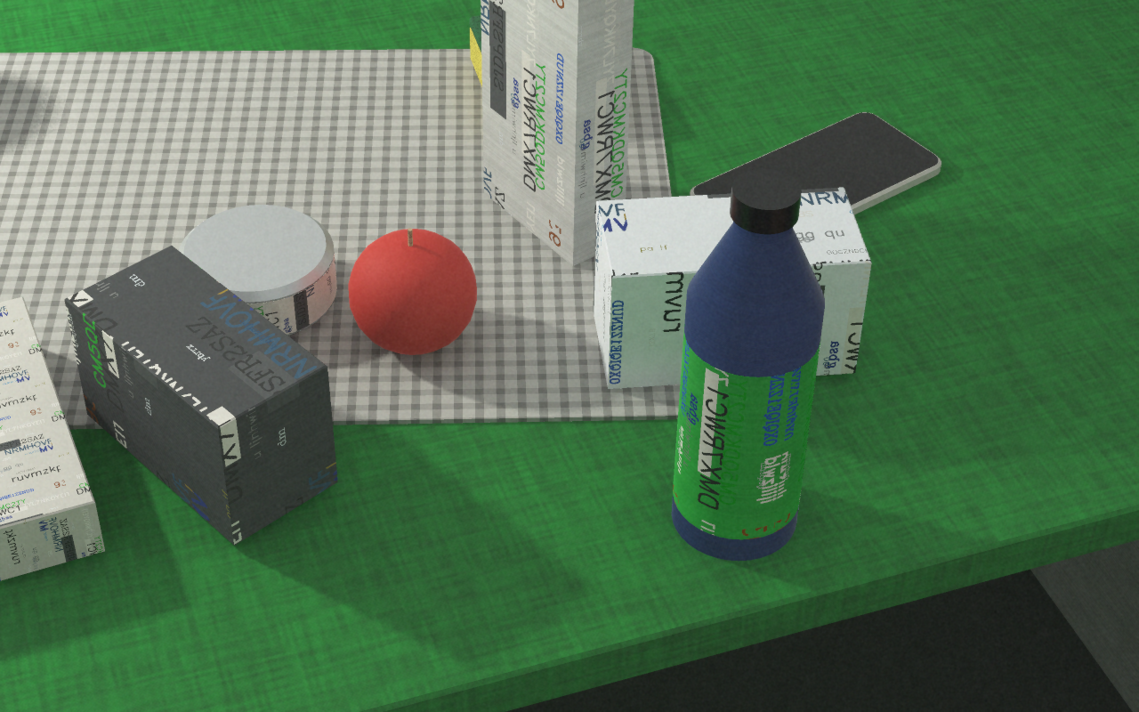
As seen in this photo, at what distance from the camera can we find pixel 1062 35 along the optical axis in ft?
4.32

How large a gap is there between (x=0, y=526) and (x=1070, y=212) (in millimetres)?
640

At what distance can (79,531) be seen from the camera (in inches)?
36.60

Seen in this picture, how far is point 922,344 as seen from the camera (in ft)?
3.52

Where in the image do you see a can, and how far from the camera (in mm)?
(269, 262), 1059 mm

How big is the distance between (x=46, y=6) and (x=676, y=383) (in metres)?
0.56

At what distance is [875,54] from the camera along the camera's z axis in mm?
1295

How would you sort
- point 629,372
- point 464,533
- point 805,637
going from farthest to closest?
point 805,637, point 629,372, point 464,533

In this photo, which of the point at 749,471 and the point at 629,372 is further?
the point at 629,372

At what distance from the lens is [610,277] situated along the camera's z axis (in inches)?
39.07

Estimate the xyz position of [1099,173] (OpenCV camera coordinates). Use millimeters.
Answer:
(323, -111, 1197)

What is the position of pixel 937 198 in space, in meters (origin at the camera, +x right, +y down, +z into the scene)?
(0.221, -0.095, 1.176)

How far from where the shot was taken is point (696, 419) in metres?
0.91

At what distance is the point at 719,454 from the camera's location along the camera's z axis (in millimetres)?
907

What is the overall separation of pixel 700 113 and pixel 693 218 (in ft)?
0.76

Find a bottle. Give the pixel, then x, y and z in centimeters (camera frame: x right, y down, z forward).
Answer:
[747, 377], at (7.9, 1.0, 87.2)

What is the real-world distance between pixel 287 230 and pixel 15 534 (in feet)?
0.81

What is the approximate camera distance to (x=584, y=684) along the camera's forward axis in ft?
3.01

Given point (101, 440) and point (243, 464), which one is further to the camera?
point (101, 440)
